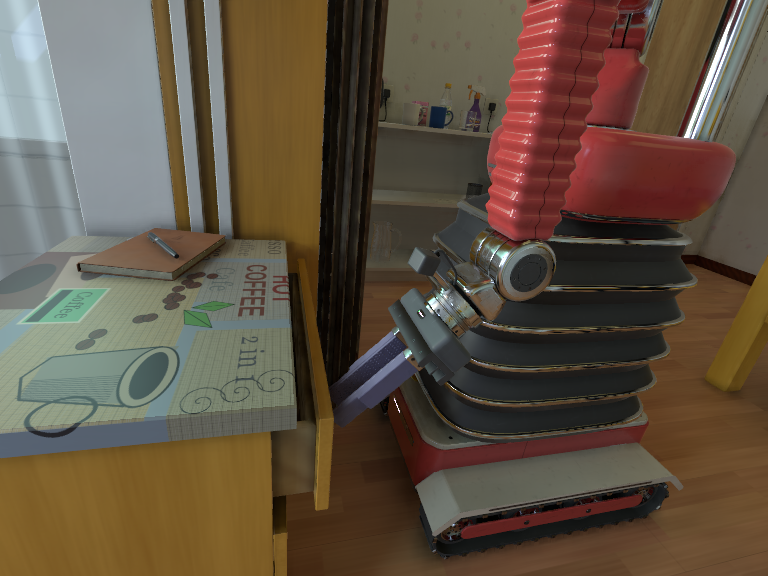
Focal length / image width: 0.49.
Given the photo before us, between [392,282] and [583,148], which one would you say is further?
[392,282]

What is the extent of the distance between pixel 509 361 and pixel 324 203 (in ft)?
1.96

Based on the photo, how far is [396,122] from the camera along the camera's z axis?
2138 millimetres

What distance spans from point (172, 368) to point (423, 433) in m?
0.56

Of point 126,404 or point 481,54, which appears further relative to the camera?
point 481,54

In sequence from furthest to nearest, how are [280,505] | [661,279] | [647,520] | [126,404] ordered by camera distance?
[647,520] > [661,279] > [280,505] > [126,404]

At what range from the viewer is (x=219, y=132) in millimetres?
748

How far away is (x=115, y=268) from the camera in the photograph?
0.61 m

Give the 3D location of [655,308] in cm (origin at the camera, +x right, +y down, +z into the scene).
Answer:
(53.0, 4.0, 76.1)

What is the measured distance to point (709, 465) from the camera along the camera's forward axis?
1.12 metres

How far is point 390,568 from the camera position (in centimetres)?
77.5

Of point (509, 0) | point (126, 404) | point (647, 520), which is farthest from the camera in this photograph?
point (509, 0)

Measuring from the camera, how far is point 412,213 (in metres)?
2.35

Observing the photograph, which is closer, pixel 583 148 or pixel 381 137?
pixel 583 148

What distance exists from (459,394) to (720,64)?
665 mm

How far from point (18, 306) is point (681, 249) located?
3.476 feet

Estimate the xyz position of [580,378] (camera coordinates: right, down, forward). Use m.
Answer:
(0.399, 0.184, 0.791)

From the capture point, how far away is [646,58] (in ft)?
7.72

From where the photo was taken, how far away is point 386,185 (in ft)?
7.34

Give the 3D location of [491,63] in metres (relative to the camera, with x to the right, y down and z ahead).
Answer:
(0.588, -1.228, 2.133)

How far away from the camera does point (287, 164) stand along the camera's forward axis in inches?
32.20

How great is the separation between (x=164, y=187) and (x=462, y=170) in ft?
6.06

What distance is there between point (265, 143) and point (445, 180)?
1671 mm
